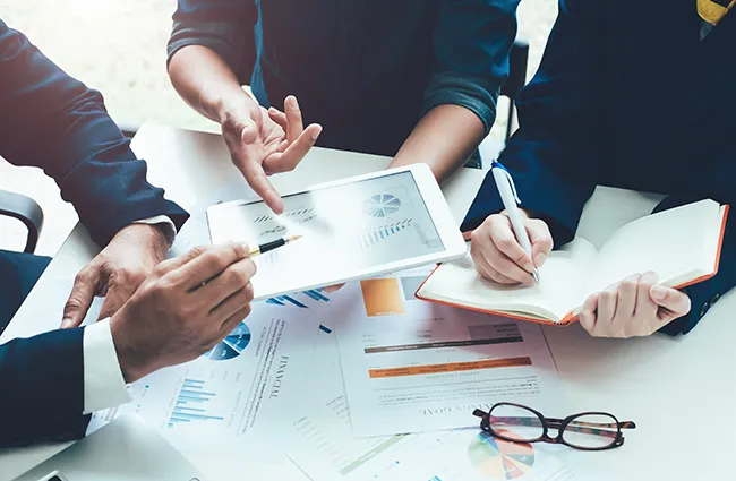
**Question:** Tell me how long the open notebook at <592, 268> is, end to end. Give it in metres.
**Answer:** Approx. 0.272 m

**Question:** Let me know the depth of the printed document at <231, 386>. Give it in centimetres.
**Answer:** Approx. 94.3 cm

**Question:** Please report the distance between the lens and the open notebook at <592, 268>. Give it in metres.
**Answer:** Approx. 1.024 m

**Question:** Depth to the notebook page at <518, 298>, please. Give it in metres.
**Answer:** Approx. 0.980 m

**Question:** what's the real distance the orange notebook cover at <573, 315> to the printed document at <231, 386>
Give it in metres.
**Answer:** Approx. 0.294 m

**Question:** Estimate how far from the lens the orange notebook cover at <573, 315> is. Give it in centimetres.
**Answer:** Approx. 94.5 cm

